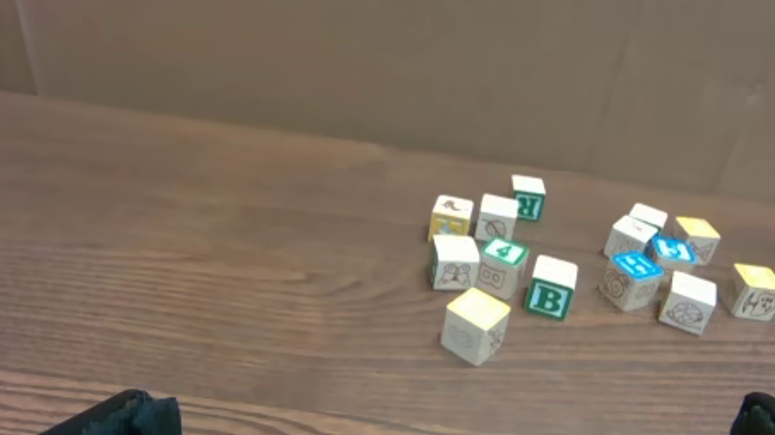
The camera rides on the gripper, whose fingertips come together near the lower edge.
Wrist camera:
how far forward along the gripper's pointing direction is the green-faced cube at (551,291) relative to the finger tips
25.5cm.
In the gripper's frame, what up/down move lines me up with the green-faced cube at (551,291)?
13.7cm down.
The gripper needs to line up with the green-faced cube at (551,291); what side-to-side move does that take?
8.2cm to the right.
